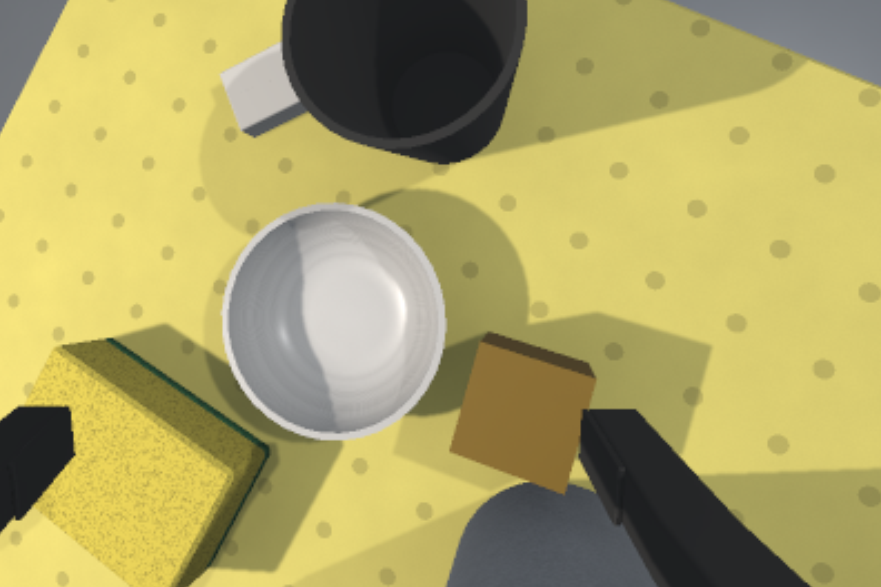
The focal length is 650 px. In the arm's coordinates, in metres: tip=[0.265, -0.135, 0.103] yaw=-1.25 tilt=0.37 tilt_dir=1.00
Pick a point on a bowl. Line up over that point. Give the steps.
Bowl: pixel (334, 321)
Going straight down, the gripper lands at: (457, 333)
Error right in the picture ≈ -0.056 m
Error up in the picture ≈ 0.004 m
Picture right, in the arm's axes = (cos(yaw), sin(yaw)) = (cos(-1.25), sin(-1.25)) = (0.315, -0.949)
Picture up, in the arm's axes = (-sin(yaw), cos(yaw)) = (0.949, 0.315)
Move = error right * picture right + error up * picture up = -0.056 * (0.315, -0.949) + 0.004 * (0.949, 0.315) = (-0.014, 0.054) m
Goal = tip + move = (0.265, -0.135) + (-0.014, 0.054) = (0.251, -0.081) m
Length of the move = sqrt((-0.014)^2 + 0.054^2) = 0.056 m
Lined up before moving (within 0.02 m)? 0.056 >= 0.02, so no
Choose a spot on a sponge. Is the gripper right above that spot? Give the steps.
Sponge: pixel (143, 468)
Going straight down, the gripper lands at: (457, 333)
Error right in the picture ≈ -0.128 m
Error up in the picture ≈ -0.056 m
Picture right, in the arm's axes = (cos(yaw), sin(yaw)) = (cos(-1.25), sin(-1.25)) = (0.315, -0.949)
Picture up, in the arm's axes = (-sin(yaw), cos(yaw)) = (0.949, 0.315)
Move = error right * picture right + error up * picture up = -0.128 * (0.315, -0.949) + (-0.056) * (0.949, 0.315) = (-0.093, 0.104) m
Goal = tip + move = (0.265, -0.135) + (-0.093, 0.104) = (0.172, -0.031) m
Length of the move = sqrt((-0.093)^2 + 0.104^2) = 0.140 m
Lined up (within 0.02 m)? 0.140 >= 0.02, so no
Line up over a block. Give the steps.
Block: pixel (261, 92)
Going straight down, the gripper lands at: (457, 333)
Error right in the picture ≈ -0.088 m
Error up in the picture ≈ 0.109 m
Picture right, in the arm's axes = (cos(yaw), sin(yaw)) = (cos(-1.25), sin(-1.25)) = (0.315, -0.949)
Picture up, in the arm's axes = (-sin(yaw), cos(yaw)) = (0.949, 0.315)
Move = error right * picture right + error up * picture up = -0.088 * (0.315, -0.949) + 0.109 * (0.949, 0.315) = (0.076, 0.118) m
Goal = tip + move = (0.265, -0.135) + (0.076, 0.118) = (0.341, -0.017) m
Length of the move = sqrt(0.076^2 + 0.118^2) = 0.140 m
Lined up before moving (within 0.02 m)? 0.140 >= 0.02, so no
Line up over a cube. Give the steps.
Cube: pixel (523, 410)
Going straight down, the gripper lands at: (457, 333)
Error right in the picture ≈ 0.029 m
Error up in the picture ≈ -0.023 m
Picture right, in the arm's axes = (cos(yaw), sin(yaw)) = (cos(-1.25), sin(-1.25)) = (0.315, -0.949)
Picture up, in the arm's axes = (-sin(yaw), cos(yaw)) = (0.949, 0.315)
Move = error right * picture right + error up * picture up = 0.029 * (0.315, -0.949) + (-0.023) * (0.949, 0.315) = (-0.013, -0.035) m
Goal = tip + move = (0.265, -0.135) + (-0.013, -0.035) = (0.252, -0.170) m
Length of the move = sqrt((-0.013)^2 + (-0.035)^2) = 0.037 m
Lined up before moving (within 0.02 m)? 0.037 >= 0.02, so no
